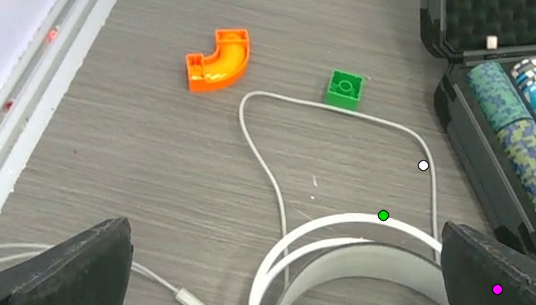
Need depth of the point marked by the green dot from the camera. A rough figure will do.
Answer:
18 in
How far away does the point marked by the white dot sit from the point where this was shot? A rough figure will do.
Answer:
20 in
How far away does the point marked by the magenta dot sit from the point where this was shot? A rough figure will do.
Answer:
4 in
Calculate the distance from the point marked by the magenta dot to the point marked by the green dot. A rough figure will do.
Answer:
14 in
